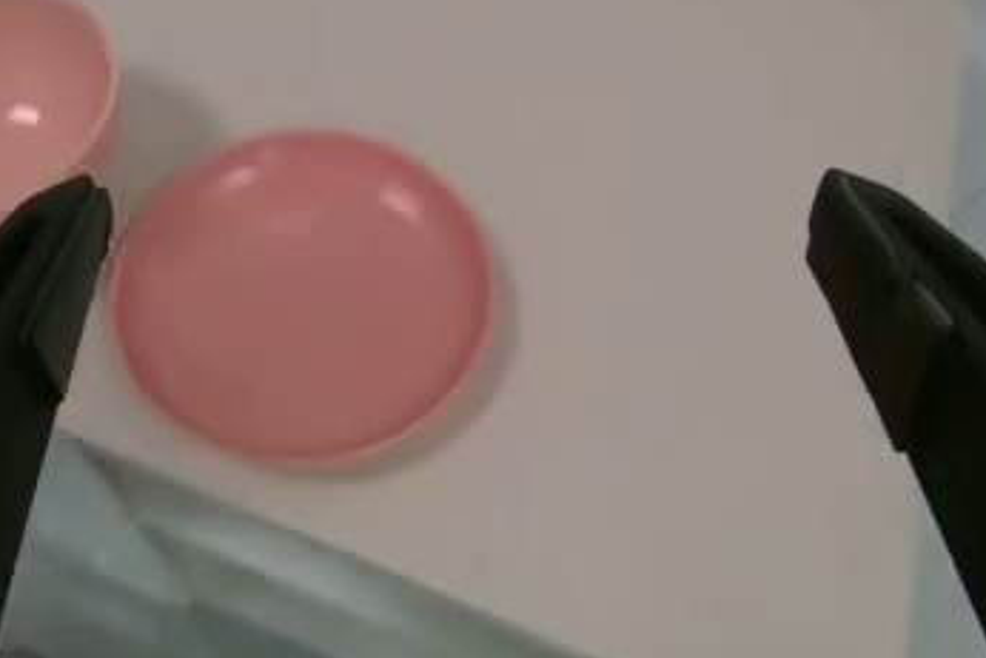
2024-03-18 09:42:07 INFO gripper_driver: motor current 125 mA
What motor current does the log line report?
The log line reports a motor current of 125 mA.
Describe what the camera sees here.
A round pink plate lies on a pale, plain surface, with part of a pink bowl at the upper left. Two dark gripper fingers reach in from the left and right sides. A pale bluish-green, wrinkled material shows beyond the edge of the surface at the bottom left.
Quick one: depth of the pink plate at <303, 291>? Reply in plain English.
Roughly 43.7 cm.
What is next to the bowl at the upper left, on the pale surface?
A pink plate.
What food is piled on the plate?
None; the plate is empty.
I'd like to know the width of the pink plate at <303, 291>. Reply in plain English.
Just about 17.0 cm.
